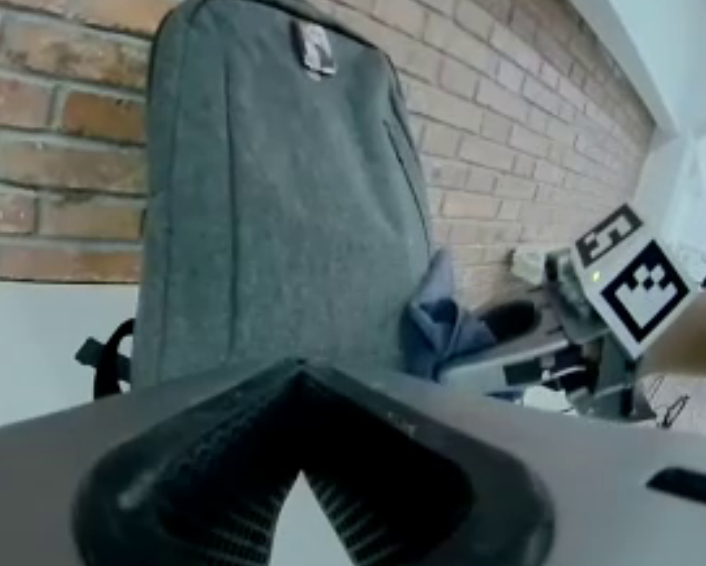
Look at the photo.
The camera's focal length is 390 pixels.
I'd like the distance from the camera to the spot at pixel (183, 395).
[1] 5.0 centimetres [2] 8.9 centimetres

2

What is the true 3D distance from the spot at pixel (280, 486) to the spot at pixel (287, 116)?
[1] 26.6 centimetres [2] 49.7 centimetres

1

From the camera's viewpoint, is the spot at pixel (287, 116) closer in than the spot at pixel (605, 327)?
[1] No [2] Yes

1

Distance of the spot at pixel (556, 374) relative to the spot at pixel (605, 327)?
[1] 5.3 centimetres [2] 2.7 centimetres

1

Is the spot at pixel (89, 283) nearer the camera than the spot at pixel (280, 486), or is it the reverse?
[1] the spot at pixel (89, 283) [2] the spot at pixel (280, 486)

2

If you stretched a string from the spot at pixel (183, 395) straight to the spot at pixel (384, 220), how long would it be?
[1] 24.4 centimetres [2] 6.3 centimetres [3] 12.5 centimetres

1

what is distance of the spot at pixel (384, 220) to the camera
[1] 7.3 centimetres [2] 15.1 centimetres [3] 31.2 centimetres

3

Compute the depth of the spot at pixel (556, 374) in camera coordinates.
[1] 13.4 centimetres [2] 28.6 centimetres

2

